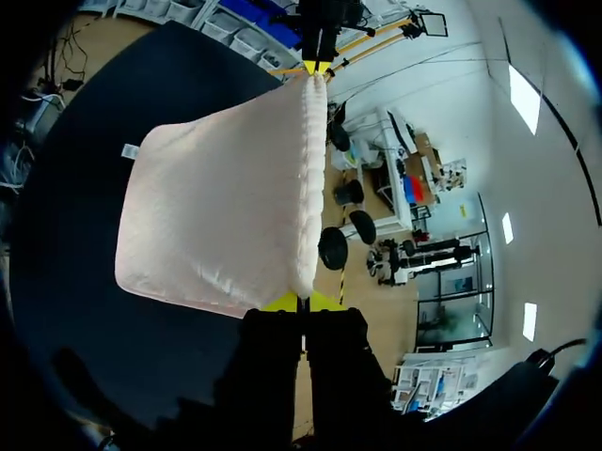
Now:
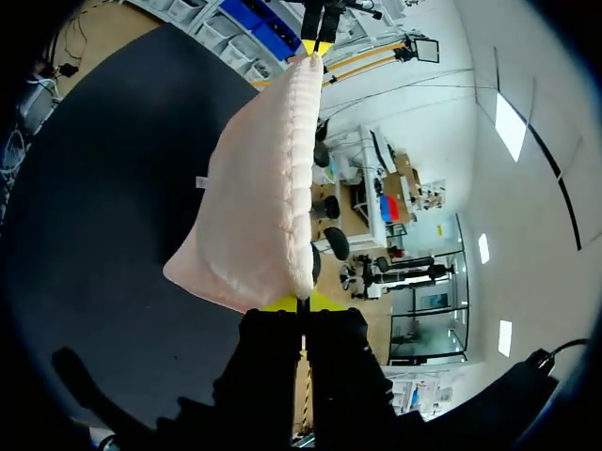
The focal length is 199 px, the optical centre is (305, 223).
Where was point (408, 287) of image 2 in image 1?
[435, 270]
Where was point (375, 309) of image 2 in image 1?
[402, 295]
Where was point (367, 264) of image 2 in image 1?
[393, 248]
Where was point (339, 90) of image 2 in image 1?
[352, 73]
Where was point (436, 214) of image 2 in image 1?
[459, 195]
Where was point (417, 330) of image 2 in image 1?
[443, 315]
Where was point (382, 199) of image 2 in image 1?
[405, 180]
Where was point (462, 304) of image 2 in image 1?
[487, 288]
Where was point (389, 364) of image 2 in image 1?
[416, 351]
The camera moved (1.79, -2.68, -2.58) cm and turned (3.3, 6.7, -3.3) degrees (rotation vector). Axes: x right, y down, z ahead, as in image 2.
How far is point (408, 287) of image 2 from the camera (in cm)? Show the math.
In image 1: (435, 270)
Lens distortion: too large to triangulate
Depth by eye ≈ 234.5 cm
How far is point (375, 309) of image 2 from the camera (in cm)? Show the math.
In image 1: (402, 295)
Lens distortion: too large to triangulate
Depth by eye ≈ 316.5 cm
